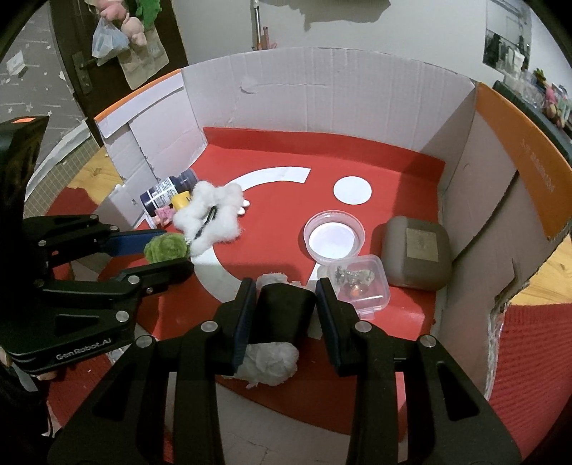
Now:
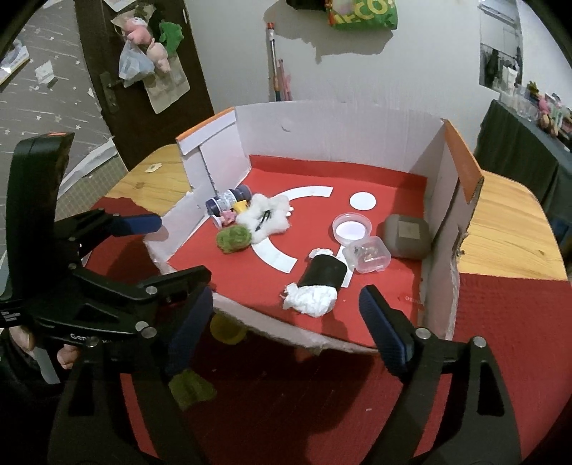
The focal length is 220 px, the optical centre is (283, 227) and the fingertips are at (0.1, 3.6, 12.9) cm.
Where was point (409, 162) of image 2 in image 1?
[421, 139]
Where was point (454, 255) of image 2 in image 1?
[497, 309]
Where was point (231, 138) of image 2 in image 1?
[177, 108]
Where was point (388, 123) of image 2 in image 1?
[394, 81]
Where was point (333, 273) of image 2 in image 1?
[292, 321]
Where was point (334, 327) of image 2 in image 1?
[294, 403]
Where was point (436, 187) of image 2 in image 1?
[458, 177]
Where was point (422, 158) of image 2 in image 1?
[440, 135]
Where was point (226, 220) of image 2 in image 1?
[162, 220]
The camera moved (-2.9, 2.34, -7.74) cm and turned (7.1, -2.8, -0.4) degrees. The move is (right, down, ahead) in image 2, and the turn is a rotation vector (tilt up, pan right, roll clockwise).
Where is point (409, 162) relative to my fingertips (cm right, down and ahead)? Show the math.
In image 1: (421, 139)
Lens distortion: significant, but it mostly cancels in the depth
Without the rotation = (421, 139) rotated by (-7.1, 2.8, 0.4) degrees = (431, 168)
Parallax in x = 431 - 409 = 22 px
Pixels from centre = 431 - 283 = 148 px
Depth = (focal length × move right - pixels from centre × move ahead) / parallax = (220 × (-2.9) - 148 × (-7.74)) / 22 = (-638 - (-1145.52)) / 22 = 507.52 / 22 = 23.1 cm
Right of the camera ≈ 15.5 cm
Down from the camera ≈ -8.0 cm
From the fingertips = (right, down, depth) - fingertips = (15.5, -8.0, 23.1) - (0.1, 3.6, 12.9) = (15.4, -11.6, 10.2) cm
If I closed now, would that point be between the fingertips? no
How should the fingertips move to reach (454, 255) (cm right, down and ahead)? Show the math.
In image 1: (497, 309)
Lens distortion: too large to triangulate
Depth ≈ 12.7 cm
Right of the camera ≈ 12.7 cm
Down from the camera ≈ 2.0 cm
From the fingertips = (right, down, depth) - fingertips = (12.7, 2.0, 12.7) - (0.1, 3.6, 12.9) = (12.6, -1.6, -0.2) cm
If I closed now, would that point be between the fingertips? no
